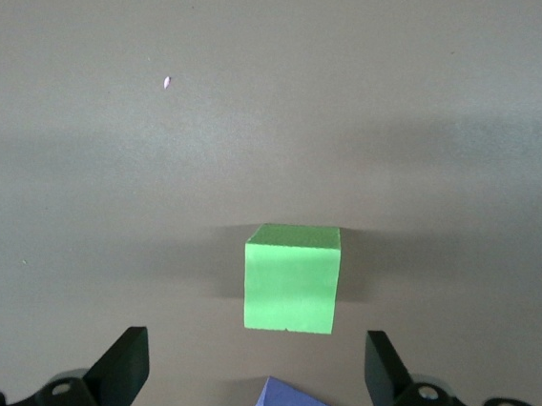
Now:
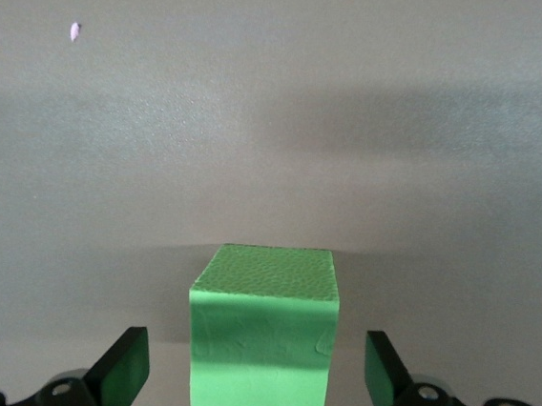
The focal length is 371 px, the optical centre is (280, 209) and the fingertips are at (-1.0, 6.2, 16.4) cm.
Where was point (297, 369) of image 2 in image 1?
[314, 297]
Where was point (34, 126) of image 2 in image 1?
[136, 144]
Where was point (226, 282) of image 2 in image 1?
[268, 240]
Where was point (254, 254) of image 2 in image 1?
[285, 229]
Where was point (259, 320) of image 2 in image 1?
[289, 263]
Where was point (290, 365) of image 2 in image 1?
[310, 295]
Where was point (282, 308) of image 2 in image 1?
[304, 254]
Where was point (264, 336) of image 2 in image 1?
[293, 274]
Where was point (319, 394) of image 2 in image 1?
[329, 314]
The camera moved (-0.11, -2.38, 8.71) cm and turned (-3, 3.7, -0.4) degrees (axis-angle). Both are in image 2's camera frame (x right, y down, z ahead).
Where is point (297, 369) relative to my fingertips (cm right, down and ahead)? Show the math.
In image 1: (314, 297)
Lens distortion: small
Without the rotation = (314, 297) rotated by (3, -3.7, 0.4) degrees = (289, 277)
Shift in y = 277 − 369 = -92 px
Pixels from centre = 277 − 209 = 68 px
Depth = (focal length × move down − pixels from centre × move ahead) / shift = (371 × (-2.38) − 68 × 8.71) / (-92) = (-882.98 − 592.28) / (-92) = -1475.26 / (-92) = 16.0 cm
Right of the camera = (x − centre x) × depth / focal length = (297 − 280) × 16.0 / 371 = 0.7 cm
Down from the camera = (y − centre y) × depth / focal length = (369 − 209) × 16.0 / 371 = 6.9 cm
Offset = (right, down, depth) − fingertips = (0.7, 6.9, 16.0) − (-1.0, 6.2, 16.4) = (1.7, 0.7, -0.4) cm
If I closed now, would that point be between the fingertips? yes
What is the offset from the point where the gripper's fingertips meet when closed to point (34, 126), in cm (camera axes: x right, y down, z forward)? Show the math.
In image 1: (136, 144)
Lens distortion: small
Without the rotation = (136, 144) rotated by (3, -3.7, 0.4) degrees = (106, 121)
Shift in x = 106 − 34 = 72 px
Pixels from centre = 106 − 280 = -174 px
Depth = (focal length × move right − pixels from centre × move ahead) / shift = (371 × (-0.11) − (-174) × 8.71) / 72 = (-40.81 − (-1515.54)) / 72 = 1474.73 / 72 = 20.5 cm
Right of the camera ≈ -13.7 cm
Down from the camera ≈ -4.7 cm
Offset = (right, down, depth) − fingertips = (-13.7, -4.7, 20.5) − (-1.0, 6.2, 16.4) = (-12.7, -10.9, 4.1) cm
If I closed now, would that point be between the fingertips? no
